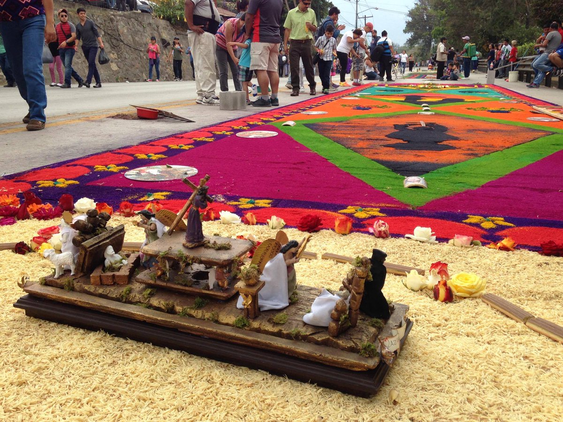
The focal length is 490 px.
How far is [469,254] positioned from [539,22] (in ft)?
75.6

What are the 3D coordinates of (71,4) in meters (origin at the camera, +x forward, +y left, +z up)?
(18.33, 7.95, 7.80)

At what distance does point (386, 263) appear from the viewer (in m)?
2.23

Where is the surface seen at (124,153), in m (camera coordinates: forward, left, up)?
(4.62, 1.49, 0.55)

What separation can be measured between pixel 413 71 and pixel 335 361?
45.0 m

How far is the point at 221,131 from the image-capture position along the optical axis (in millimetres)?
5832

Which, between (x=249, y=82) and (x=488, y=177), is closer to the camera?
(x=488, y=177)

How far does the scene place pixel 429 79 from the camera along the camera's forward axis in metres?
19.7

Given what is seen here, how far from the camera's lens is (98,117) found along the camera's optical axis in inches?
276

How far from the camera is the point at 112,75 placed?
63.6 ft

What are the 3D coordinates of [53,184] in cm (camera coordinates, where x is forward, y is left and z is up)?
(353, 165, 19)

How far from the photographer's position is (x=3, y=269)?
86.6 inches

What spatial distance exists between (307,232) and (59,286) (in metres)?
1.32

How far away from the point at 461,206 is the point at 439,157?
166cm

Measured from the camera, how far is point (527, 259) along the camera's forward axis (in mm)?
2330

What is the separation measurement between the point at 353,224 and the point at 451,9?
41.8m

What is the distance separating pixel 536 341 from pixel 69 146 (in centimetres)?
459

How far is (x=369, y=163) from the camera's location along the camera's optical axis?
440 cm

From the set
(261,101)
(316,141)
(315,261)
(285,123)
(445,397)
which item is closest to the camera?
(445,397)

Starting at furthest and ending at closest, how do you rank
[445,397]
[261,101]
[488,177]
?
[261,101], [488,177], [445,397]

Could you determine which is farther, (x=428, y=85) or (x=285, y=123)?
(x=428, y=85)

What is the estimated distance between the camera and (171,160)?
4.38m

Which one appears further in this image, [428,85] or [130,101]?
[428,85]
